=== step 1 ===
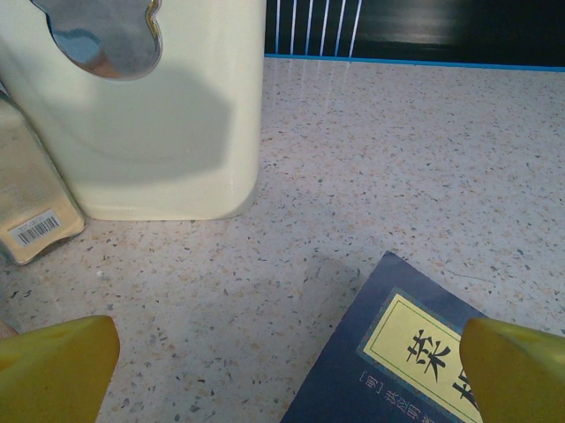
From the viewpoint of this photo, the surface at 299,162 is 266 mm away.
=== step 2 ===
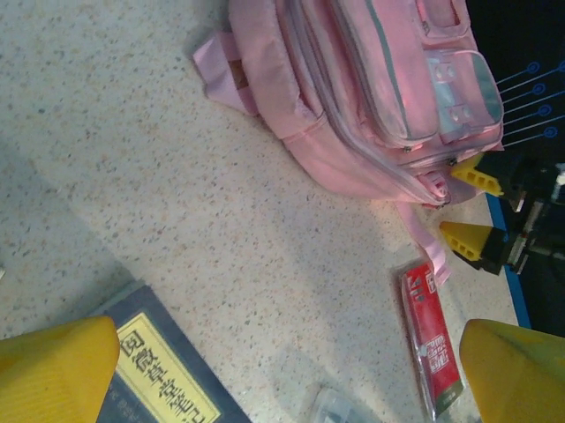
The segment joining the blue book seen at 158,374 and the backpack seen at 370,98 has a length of 280 mm.
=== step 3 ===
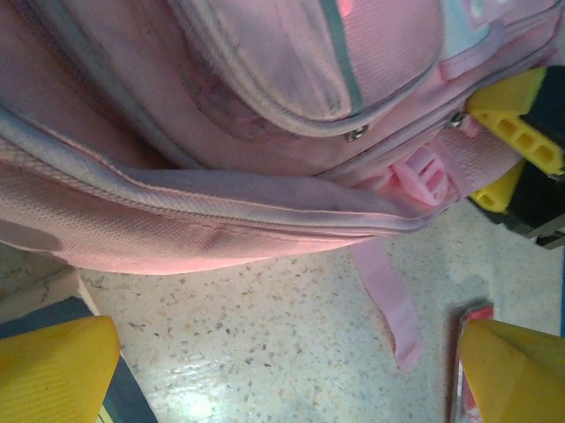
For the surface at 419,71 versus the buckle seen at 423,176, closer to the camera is the surface at 419,71.
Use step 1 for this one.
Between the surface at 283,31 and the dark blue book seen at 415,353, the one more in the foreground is the dark blue book seen at 415,353.
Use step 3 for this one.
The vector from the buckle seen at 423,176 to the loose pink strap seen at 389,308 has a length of 96 mm.
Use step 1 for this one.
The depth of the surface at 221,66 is 151 mm.
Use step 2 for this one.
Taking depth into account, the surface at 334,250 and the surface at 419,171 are 149 mm apart.
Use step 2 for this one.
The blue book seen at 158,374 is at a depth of 212 mm.
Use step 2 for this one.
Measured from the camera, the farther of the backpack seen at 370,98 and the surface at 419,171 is the surface at 419,171.
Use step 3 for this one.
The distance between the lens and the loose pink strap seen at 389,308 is 234 mm.
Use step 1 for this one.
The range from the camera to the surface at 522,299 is 194 mm.
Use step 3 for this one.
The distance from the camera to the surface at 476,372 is 86 mm.
